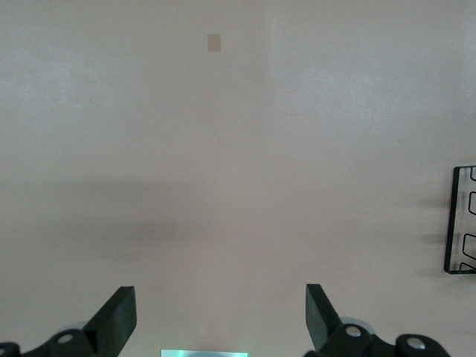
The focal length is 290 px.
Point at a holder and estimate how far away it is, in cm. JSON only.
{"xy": [461, 223], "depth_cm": 58.3}
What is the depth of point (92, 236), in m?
0.584
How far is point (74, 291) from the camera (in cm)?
60.6
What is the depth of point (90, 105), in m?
0.537
